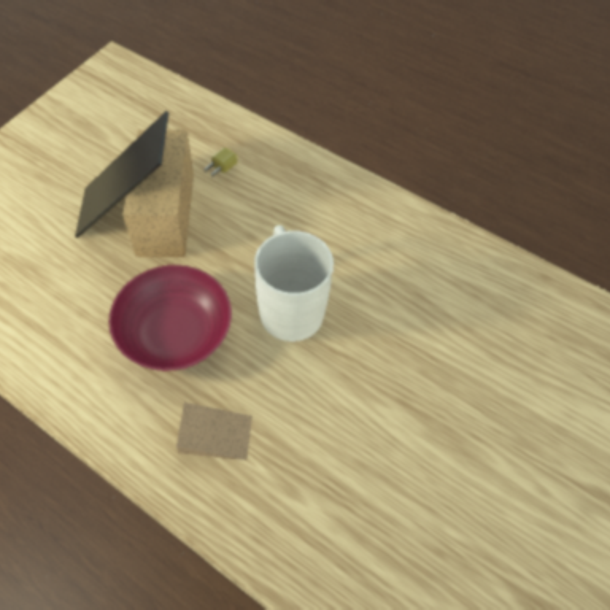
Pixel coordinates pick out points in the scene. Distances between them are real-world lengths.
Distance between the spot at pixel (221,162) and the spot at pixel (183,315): 0.222 metres
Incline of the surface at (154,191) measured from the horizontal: 0°
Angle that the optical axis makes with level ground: 58°
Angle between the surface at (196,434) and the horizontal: 16°
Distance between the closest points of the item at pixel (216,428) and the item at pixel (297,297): 0.096 metres
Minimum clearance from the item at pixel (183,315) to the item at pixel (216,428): 0.034 metres
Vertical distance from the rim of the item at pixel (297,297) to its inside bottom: 0.099 metres
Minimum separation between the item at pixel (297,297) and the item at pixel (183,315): 0.029 metres
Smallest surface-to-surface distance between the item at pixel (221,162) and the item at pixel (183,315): 0.160 metres
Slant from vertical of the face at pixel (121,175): 43°
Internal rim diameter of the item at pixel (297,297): 0.075 metres
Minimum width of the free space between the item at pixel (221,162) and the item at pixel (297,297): 0.158 metres
